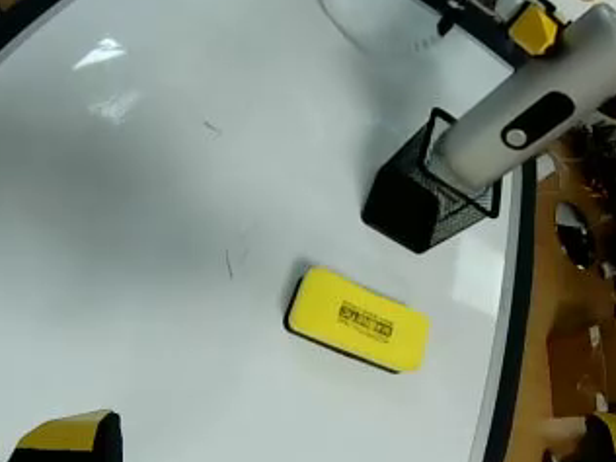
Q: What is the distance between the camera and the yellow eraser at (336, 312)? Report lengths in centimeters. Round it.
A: approximately 30 centimeters
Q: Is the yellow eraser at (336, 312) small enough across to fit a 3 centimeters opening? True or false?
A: false
